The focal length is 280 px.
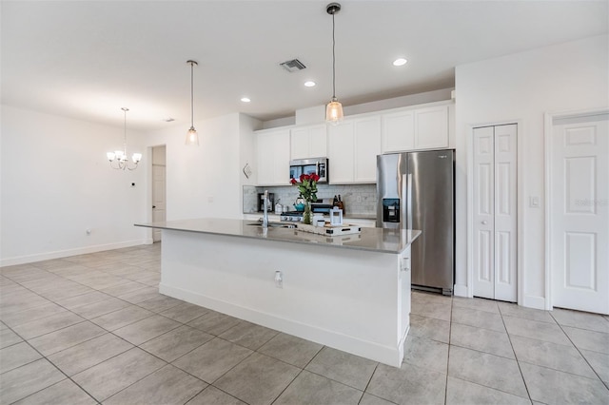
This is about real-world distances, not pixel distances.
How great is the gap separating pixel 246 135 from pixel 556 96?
448 cm

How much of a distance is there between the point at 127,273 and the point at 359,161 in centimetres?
404

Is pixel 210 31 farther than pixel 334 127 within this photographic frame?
No

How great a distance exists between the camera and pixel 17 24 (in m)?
2.51

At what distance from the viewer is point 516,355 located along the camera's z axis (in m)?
2.10

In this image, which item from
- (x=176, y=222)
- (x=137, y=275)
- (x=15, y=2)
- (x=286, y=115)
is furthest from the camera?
(x=286, y=115)

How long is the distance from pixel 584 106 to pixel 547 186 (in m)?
0.85

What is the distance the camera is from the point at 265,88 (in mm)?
4051

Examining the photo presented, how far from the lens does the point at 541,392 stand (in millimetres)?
1716

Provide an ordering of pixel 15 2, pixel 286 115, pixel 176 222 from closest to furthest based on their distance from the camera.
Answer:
pixel 15 2
pixel 176 222
pixel 286 115

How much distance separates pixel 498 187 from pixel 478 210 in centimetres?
32

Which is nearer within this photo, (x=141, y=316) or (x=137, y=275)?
(x=141, y=316)

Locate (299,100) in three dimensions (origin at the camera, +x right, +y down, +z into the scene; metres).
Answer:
(-0.09, -1.67, 4.57)

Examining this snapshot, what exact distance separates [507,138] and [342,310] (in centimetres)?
267

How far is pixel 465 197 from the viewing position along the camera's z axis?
10.8 feet

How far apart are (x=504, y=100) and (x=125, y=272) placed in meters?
5.69

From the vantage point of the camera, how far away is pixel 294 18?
242cm

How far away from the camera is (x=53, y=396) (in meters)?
1.71

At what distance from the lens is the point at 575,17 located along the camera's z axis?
2432 mm

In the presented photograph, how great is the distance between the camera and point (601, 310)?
2.79m

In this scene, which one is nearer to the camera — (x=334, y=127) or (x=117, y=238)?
(x=334, y=127)

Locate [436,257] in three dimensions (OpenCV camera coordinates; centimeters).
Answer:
(160, 67, 341)

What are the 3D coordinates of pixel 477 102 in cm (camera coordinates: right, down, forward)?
(200, -116, 324)
